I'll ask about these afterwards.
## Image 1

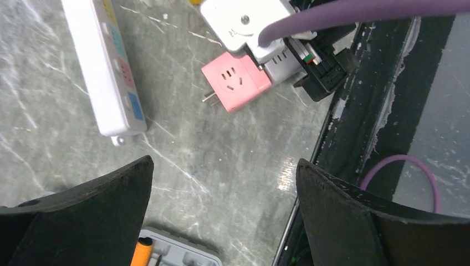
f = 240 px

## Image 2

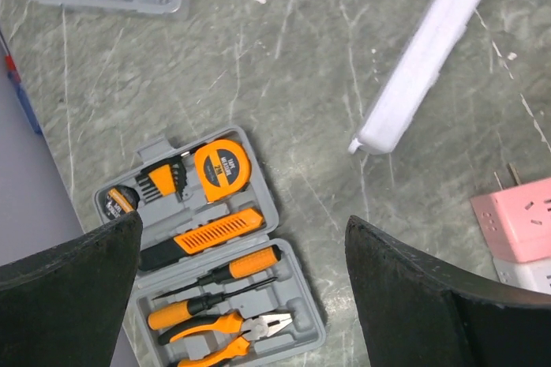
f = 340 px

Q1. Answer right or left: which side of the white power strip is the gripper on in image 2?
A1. left

